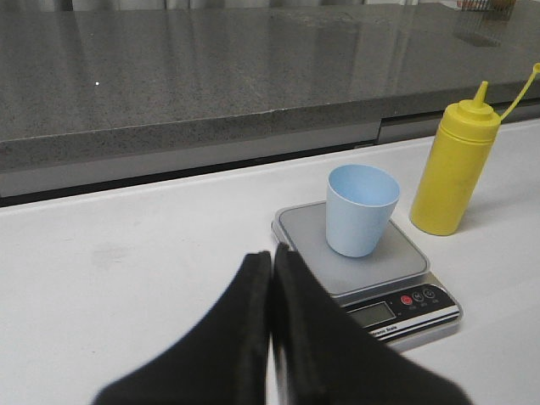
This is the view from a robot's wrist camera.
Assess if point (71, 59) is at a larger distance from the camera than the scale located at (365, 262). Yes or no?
Yes
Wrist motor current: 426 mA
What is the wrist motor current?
426 mA
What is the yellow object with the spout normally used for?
It is normally used to squeeze out sauces such as mustard.
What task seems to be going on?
A blue cup seems to be being placed on or picked up from a digital scale.
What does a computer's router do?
A router passes data between networks, such as a home network and the internet.
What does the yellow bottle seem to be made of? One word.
Plastic
